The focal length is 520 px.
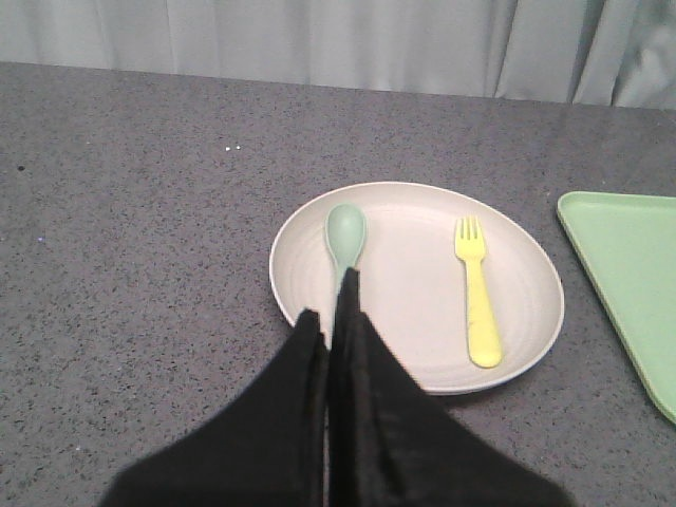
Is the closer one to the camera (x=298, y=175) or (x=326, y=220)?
(x=326, y=220)

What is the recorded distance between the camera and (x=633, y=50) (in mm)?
685

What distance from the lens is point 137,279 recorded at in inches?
16.42

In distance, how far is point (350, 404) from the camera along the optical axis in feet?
0.30

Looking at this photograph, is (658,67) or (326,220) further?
(658,67)

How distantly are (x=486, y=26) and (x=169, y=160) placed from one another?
0.43m

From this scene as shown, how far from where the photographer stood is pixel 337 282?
0.41 m

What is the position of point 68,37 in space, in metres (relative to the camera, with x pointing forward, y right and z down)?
(0.689, -0.357, -0.254)

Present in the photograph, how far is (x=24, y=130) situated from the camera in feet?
1.90

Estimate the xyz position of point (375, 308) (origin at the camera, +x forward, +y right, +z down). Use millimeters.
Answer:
(410, 29, 62)

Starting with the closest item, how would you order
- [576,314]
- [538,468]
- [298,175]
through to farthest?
1. [538,468]
2. [576,314]
3. [298,175]

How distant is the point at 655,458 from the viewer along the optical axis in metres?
0.33

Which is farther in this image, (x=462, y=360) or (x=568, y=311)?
(x=568, y=311)

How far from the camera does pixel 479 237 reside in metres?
0.46

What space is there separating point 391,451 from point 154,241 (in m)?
0.42

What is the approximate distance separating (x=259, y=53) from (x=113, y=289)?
41.0 cm

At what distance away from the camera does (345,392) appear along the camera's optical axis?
99 millimetres

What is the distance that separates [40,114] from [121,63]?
146mm

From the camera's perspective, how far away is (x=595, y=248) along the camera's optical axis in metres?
0.48

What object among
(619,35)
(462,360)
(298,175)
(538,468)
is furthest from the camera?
(619,35)

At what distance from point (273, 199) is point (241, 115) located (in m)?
0.18

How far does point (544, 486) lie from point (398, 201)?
17.17 inches

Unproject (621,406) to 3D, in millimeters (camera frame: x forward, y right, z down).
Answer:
(355, 192, 119)
